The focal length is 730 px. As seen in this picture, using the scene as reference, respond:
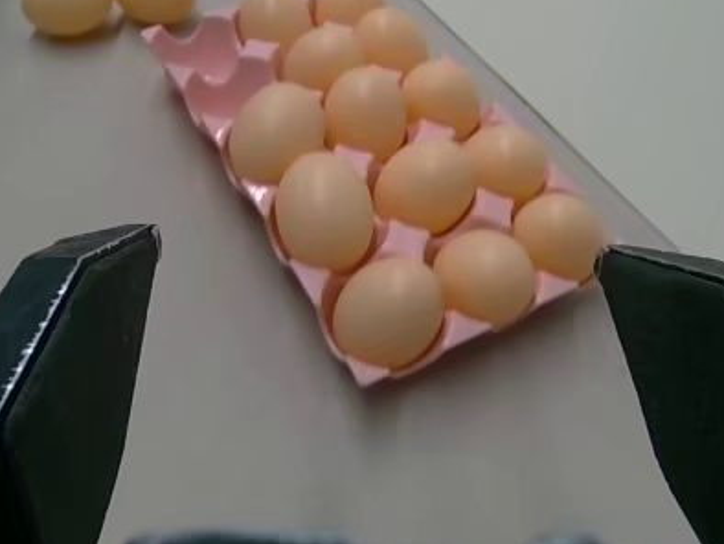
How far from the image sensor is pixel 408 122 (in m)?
0.348

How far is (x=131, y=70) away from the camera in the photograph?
389 mm

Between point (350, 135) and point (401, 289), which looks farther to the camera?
point (350, 135)

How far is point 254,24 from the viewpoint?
380 mm

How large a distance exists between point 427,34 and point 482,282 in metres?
0.232

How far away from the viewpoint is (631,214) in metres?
0.374

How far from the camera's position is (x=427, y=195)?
30.7cm

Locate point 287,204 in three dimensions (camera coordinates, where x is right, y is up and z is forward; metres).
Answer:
(-0.031, 0.028, 0.293)

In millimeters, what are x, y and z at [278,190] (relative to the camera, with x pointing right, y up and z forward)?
(-35, 34, 298)

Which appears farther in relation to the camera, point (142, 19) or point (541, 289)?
point (142, 19)

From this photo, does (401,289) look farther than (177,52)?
No

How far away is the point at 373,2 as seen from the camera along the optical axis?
401mm

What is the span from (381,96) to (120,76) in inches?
6.04

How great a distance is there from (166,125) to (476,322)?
0.195 m

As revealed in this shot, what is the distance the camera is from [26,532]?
0.201 feet

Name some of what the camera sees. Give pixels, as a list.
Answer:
- carton [192, 68]

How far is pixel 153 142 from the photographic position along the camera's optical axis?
358 millimetres
